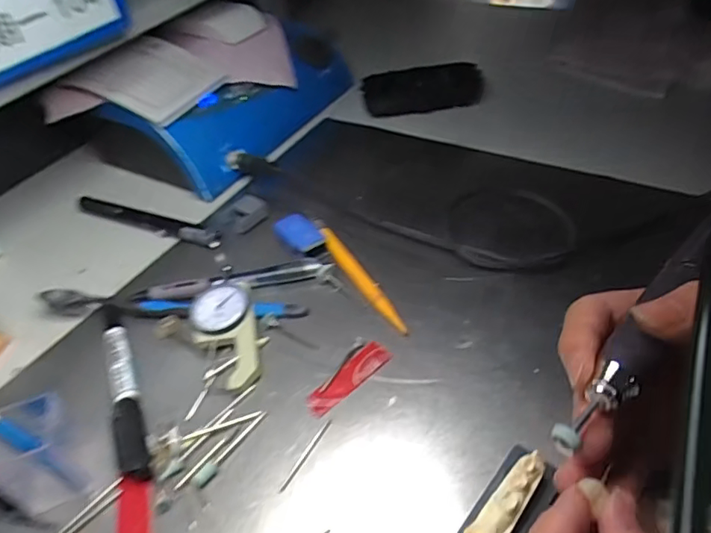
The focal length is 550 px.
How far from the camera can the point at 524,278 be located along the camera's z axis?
35.4 cm

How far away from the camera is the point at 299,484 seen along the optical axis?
0.272 metres

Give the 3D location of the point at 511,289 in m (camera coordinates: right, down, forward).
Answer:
(0.101, 0.015, 0.349)

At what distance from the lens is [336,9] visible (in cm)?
92.6

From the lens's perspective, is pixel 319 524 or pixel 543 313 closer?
pixel 319 524

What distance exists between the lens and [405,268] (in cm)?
36.9

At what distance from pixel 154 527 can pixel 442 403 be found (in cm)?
15.6

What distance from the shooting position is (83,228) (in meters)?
0.452

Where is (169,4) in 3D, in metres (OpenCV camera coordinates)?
(-0.155, -0.219, 0.459)

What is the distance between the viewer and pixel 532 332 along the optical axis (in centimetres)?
32.2

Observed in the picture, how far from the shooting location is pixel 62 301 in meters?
0.375

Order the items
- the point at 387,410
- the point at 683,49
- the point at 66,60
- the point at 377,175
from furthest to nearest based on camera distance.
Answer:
the point at 683,49 → the point at 377,175 → the point at 66,60 → the point at 387,410

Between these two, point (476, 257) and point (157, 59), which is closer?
point (476, 257)

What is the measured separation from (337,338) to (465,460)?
0.107 m

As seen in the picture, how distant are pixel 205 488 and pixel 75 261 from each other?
0.786 feet

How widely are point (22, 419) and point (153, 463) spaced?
0.066m

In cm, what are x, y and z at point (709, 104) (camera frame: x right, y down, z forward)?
(33.1, -15.1, 50.2)

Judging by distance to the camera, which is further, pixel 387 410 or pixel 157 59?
pixel 157 59

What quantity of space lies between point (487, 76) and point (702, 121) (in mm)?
209

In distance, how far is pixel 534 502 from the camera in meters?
0.237

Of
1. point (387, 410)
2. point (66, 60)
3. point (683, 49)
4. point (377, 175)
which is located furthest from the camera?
point (683, 49)

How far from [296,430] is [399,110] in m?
0.352

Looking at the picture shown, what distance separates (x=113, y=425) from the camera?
304 mm
